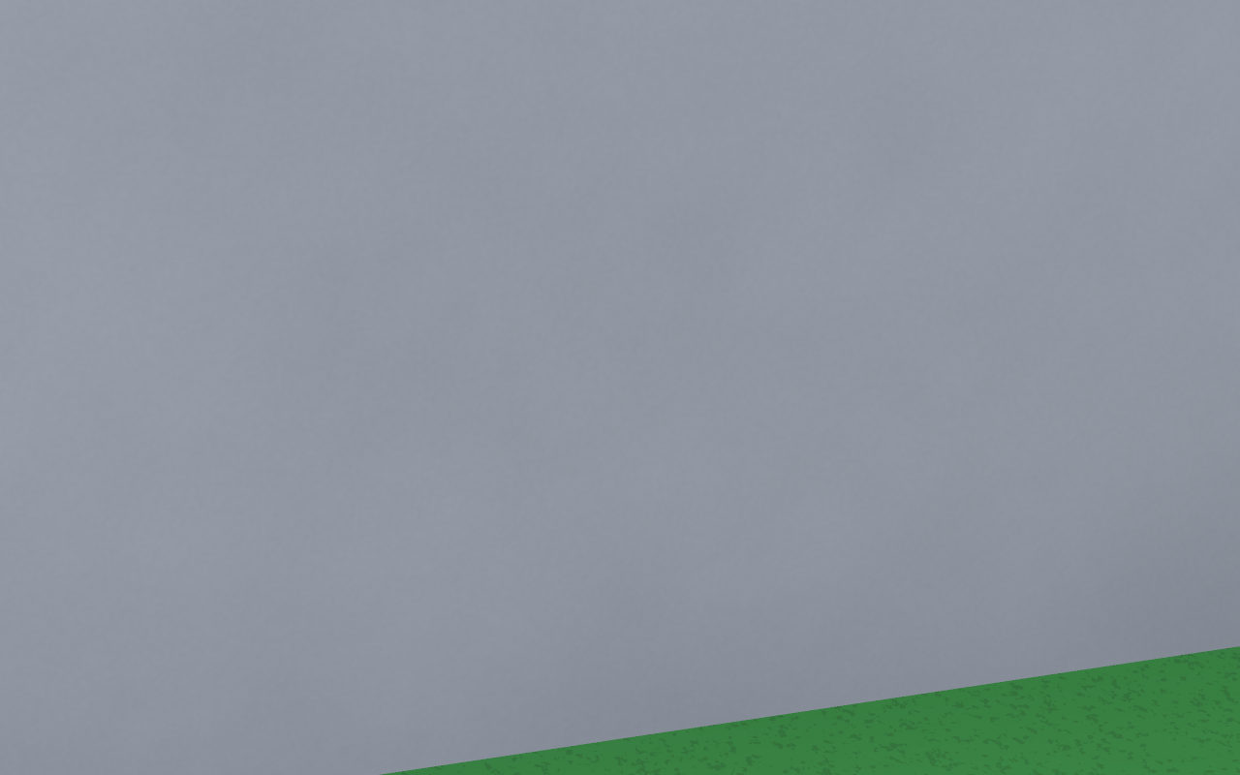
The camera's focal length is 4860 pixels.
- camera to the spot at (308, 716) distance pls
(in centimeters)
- about 59.5 cm
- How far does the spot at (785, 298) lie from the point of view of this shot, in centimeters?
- about 59.4 cm
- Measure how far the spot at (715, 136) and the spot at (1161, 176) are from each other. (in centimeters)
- about 6.7 cm
